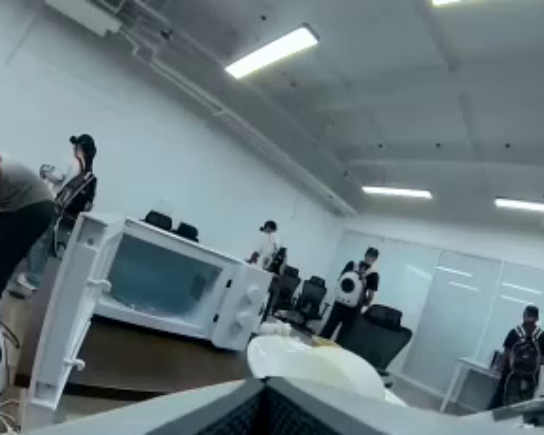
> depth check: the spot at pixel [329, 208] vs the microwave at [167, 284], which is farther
The spot at pixel [329, 208] sits farther back.
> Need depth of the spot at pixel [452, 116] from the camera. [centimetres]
Roughly 359.8cm.
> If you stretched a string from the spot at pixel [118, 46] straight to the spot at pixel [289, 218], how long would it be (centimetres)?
My estimate is 384.6cm.
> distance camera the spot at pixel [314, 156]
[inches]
Estimated at 200.9in.
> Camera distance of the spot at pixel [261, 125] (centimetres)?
Looks like 437.2cm.
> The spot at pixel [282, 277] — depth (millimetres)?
The camera is 4299mm from the spot at pixel [282, 277].
